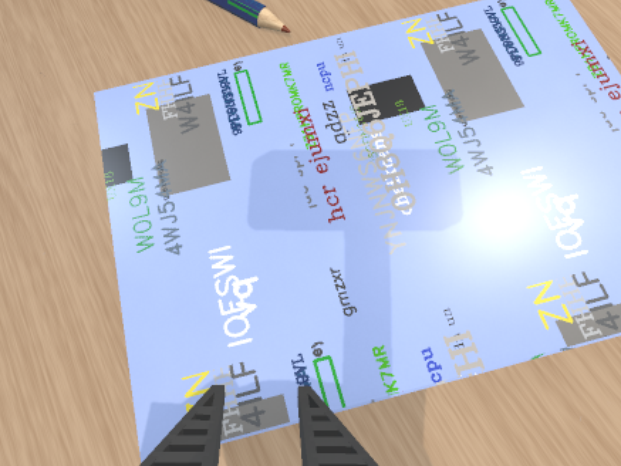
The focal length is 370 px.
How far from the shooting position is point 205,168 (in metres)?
0.137

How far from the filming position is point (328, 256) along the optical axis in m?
0.130

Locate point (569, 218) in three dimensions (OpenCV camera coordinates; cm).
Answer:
(8.8, -0.5, 14.0)

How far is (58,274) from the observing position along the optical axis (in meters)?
0.145

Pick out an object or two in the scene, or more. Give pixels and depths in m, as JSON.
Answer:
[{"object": "book", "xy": [391, 213], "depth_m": 0.136}]

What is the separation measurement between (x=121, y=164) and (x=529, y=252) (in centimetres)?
14.9

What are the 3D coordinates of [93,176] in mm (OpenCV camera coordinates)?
(-100, -26, 160)

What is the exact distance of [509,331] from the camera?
127mm

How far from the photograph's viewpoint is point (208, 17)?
0.628 feet

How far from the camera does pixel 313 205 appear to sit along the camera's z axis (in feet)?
0.443

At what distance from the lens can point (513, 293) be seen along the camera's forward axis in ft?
0.428

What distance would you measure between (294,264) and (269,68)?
83mm

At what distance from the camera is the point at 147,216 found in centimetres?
12.9
